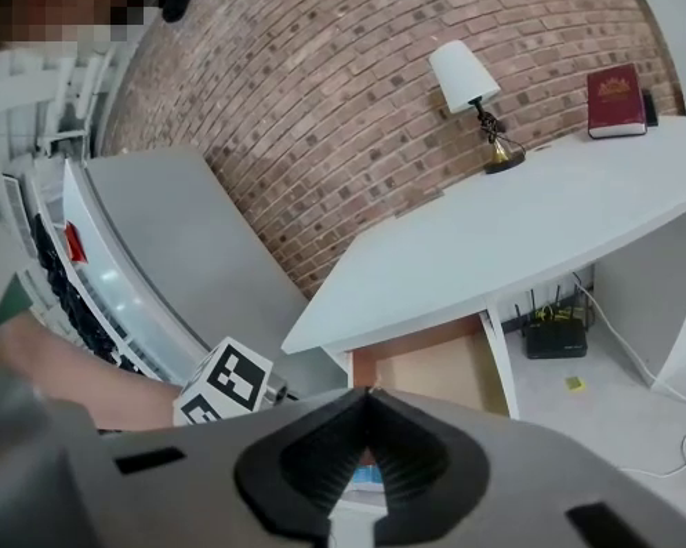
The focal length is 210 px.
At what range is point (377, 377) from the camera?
470 mm

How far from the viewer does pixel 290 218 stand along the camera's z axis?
0.903 m

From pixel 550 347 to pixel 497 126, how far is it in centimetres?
83.9

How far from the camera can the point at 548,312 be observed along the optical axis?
0.658 meters

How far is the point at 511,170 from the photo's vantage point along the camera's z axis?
1.389ft

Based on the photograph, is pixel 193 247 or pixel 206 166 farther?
pixel 206 166

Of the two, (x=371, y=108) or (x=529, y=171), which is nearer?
(x=529, y=171)

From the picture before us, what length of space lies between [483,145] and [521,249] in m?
0.602

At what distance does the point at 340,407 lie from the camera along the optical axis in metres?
0.074

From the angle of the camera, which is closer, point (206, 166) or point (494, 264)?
point (494, 264)

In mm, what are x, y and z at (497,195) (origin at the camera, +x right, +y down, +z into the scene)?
(317, -170, 352)

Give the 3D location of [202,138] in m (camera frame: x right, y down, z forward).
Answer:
(-0.684, -0.646, 0.820)

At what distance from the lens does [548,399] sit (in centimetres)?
46.1

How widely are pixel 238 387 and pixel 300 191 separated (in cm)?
79.8

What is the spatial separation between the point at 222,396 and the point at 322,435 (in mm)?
144

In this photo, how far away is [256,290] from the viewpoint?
31.17 inches

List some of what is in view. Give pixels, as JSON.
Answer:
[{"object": "lamp", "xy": [465, 82]}, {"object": "red book", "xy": [614, 100]}, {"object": "brick wall", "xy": [337, 90]}]

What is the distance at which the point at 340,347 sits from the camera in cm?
39.2
